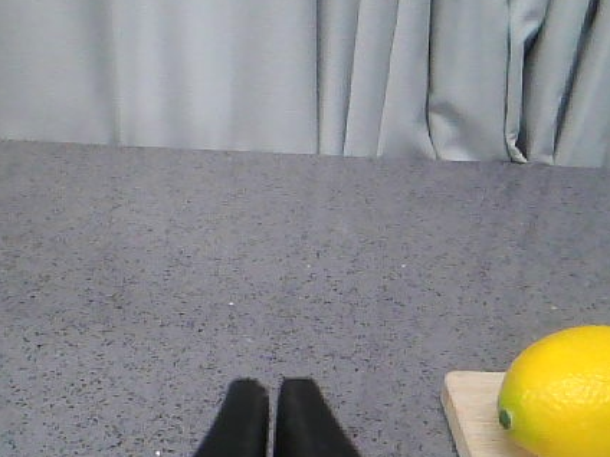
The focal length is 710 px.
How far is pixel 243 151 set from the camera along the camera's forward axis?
0.691 metres

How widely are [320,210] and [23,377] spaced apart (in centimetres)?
28.1

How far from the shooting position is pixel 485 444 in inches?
14.17

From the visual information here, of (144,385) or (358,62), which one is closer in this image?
(144,385)

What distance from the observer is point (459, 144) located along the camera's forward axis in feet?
2.324

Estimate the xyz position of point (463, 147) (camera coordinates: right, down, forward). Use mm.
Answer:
(157, -80, 709)

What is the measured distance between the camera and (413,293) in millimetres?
502

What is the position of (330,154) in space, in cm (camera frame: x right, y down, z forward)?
(2.5, -7.3, 70.1)

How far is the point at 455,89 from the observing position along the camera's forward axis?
67.4 cm

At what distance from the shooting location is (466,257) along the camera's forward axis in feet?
1.804

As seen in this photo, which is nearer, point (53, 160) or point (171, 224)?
point (171, 224)

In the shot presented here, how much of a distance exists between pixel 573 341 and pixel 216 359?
200 mm

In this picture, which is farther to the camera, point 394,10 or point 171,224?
point 394,10

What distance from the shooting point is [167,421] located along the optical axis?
380 millimetres

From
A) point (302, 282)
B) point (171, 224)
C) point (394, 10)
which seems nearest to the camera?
point (302, 282)

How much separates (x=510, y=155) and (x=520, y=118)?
4.1 cm

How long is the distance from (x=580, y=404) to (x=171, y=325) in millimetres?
245

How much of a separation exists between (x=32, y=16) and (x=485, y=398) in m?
0.489

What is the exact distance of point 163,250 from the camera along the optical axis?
20.73 inches

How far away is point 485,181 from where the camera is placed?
670 millimetres

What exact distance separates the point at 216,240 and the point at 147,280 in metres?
0.073

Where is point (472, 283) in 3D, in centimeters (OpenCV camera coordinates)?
(12.1, 4.0, 51.9)

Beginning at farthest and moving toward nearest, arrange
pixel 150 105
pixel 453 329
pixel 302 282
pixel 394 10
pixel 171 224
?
1. pixel 150 105
2. pixel 394 10
3. pixel 171 224
4. pixel 302 282
5. pixel 453 329
